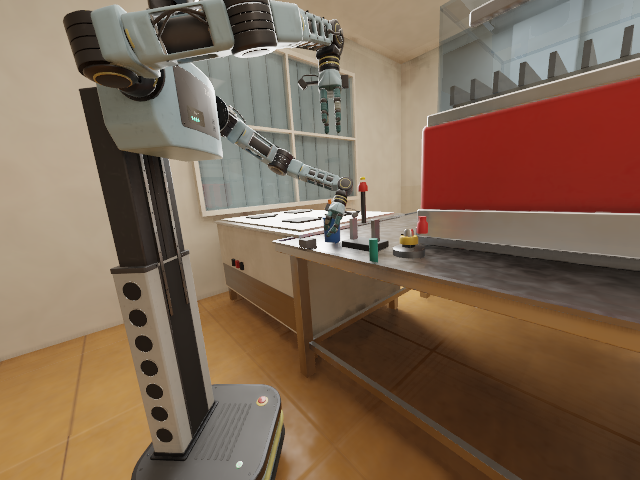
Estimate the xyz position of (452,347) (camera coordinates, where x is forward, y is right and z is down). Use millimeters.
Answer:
(1658, 886, 719)

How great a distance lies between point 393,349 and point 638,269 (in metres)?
1.267

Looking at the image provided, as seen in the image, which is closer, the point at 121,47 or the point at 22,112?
the point at 121,47

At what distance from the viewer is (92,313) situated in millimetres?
2142

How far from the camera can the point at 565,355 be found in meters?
1.516

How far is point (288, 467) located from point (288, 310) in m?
0.806

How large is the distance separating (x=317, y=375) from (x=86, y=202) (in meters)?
2.282

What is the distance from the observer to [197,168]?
8.057 feet

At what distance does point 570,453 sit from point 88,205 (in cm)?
330.2

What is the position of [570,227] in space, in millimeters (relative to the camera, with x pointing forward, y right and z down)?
(718, 726, -36)

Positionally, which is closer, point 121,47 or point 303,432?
point 121,47

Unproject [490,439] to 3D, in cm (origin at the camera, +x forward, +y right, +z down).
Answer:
(105.8, 72.8, 85.1)

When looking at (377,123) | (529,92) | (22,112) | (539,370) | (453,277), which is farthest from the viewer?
(377,123)

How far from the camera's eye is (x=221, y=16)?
43.1 centimetres

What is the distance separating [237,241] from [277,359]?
1.029 metres

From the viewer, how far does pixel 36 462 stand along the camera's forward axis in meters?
1.088

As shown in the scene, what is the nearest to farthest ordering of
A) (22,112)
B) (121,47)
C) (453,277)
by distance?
1. (121,47)
2. (453,277)
3. (22,112)

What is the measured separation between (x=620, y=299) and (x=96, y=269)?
302.0 cm

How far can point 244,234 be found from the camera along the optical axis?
2.016m

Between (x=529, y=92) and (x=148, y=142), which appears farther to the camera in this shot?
(x=529, y=92)

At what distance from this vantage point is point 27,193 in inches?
72.11

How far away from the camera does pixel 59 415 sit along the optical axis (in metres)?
1.325

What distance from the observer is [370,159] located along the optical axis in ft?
14.091
